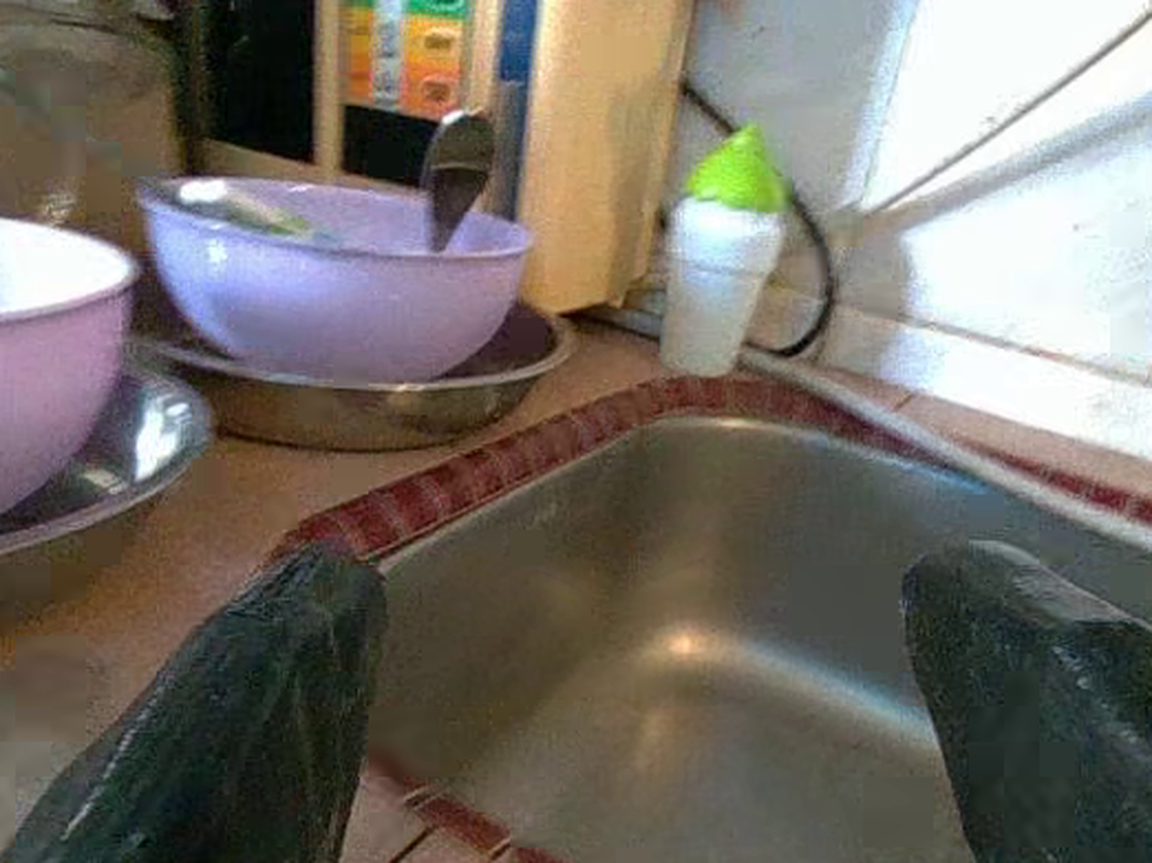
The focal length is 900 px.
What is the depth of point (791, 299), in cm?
49.8
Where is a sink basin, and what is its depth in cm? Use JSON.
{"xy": [647, 667], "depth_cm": 45.8}
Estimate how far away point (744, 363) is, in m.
0.47
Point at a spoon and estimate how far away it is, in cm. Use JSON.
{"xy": [455, 153], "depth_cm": 24.4}
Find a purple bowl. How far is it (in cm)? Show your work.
Location: (376, 307)
Opposite edges: (154, 260), (511, 305)
Size in the image = √((511 − 154)² + (305 − 260)²) = 360 px
Actual size ≈ 12.6 cm
Depth = focal length × actual size ÷ size in the image = 900 × 12.6 ÷ 360 = 31.5 cm
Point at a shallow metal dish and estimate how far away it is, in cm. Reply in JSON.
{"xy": [23, 561], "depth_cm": 17.1}
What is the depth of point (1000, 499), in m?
0.40
